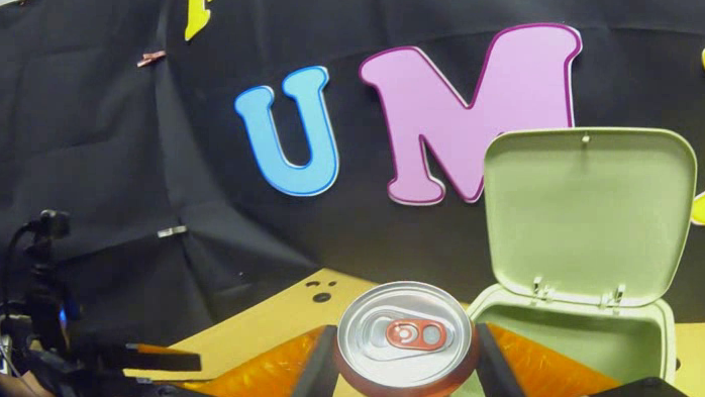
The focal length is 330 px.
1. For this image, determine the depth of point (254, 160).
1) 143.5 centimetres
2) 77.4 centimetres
2
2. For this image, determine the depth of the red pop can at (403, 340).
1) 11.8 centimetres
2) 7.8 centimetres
1
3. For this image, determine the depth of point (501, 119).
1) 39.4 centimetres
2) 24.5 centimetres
1
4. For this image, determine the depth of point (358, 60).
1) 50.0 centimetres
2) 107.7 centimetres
1
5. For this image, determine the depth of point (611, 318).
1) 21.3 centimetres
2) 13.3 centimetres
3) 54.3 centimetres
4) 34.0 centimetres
1
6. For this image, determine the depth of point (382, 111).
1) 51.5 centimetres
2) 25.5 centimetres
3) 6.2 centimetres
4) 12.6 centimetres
1
